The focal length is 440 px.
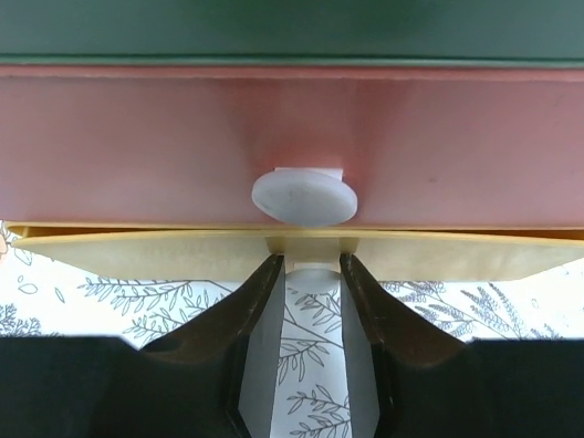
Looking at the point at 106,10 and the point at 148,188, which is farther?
the point at 148,188

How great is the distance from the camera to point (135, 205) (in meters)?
0.12

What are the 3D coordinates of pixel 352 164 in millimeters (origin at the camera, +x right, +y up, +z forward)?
(13, 12, 93)

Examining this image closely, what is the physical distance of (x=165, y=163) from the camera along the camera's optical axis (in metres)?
0.10

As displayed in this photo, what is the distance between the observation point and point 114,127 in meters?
0.09

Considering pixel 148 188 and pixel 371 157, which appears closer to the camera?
pixel 371 157

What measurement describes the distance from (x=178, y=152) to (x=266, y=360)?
0.05 m

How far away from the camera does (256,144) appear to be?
0.09 m

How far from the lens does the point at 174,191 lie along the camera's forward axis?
112 mm

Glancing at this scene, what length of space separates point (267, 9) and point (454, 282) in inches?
6.40

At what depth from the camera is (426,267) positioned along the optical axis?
0.16 meters

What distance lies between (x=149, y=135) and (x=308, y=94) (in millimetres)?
34

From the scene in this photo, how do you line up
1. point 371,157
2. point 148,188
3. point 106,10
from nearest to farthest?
point 106,10 → point 371,157 → point 148,188

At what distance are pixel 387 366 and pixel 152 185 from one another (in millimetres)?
76

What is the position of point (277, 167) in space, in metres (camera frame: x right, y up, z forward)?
(-0.003, 0.011, 0.096)

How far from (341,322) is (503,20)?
0.15 m

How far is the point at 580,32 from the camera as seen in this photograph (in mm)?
61

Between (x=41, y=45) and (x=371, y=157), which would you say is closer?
(x=41, y=45)

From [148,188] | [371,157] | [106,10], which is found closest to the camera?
[106,10]

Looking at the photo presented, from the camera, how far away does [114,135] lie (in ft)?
0.29

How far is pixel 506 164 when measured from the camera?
3.59 inches

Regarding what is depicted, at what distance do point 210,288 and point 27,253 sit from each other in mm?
89

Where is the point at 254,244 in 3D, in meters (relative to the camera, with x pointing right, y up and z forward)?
(-0.012, -0.008, 0.141)
